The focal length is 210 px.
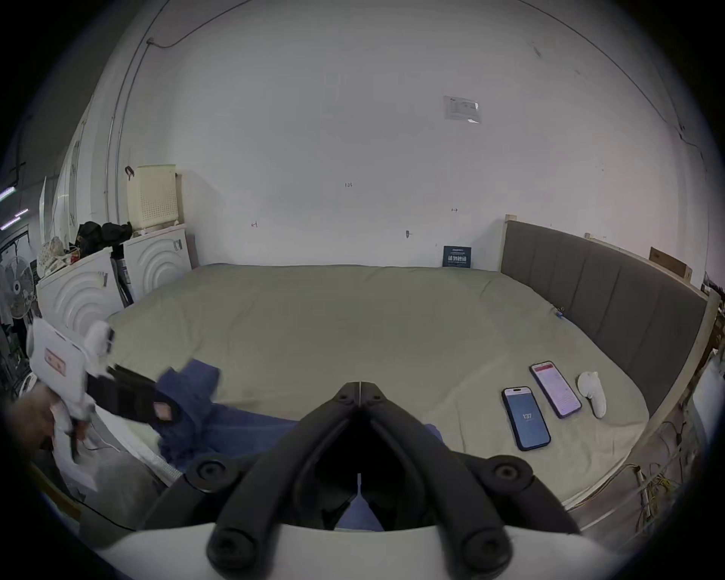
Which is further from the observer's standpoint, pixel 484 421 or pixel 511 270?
pixel 511 270

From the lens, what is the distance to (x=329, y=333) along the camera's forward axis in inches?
22.79

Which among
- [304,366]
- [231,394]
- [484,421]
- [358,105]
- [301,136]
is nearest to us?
[484,421]

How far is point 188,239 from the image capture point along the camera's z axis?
4.448 feet

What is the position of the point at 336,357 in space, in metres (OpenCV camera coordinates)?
(-0.062, 0.157, 0.488)

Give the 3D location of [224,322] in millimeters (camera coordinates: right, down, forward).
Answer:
(-454, 106, 607)

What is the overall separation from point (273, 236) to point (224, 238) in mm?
428

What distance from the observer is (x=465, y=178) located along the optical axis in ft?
3.397

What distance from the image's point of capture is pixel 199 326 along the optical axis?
0.575 meters

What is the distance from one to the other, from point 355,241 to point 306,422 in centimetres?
121.9

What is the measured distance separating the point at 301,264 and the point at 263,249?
0.291 m

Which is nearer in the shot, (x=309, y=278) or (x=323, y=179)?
(x=309, y=278)

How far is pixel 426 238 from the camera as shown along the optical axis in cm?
119.2

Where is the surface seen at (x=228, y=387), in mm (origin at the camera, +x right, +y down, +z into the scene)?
(-288, 208, 372)

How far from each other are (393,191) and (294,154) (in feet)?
2.080

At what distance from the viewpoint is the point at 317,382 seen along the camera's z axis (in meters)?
0.412

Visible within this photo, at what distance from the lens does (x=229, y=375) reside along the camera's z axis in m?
0.404

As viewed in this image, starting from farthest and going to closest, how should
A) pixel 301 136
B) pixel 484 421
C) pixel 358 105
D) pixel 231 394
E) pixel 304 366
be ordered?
pixel 301 136, pixel 358 105, pixel 304 366, pixel 231 394, pixel 484 421

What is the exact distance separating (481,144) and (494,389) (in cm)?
127.5

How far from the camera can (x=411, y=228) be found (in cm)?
118.1

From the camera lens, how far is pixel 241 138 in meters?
1.032

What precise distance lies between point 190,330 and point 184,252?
109.1 centimetres

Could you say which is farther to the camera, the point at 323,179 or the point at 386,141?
the point at 323,179
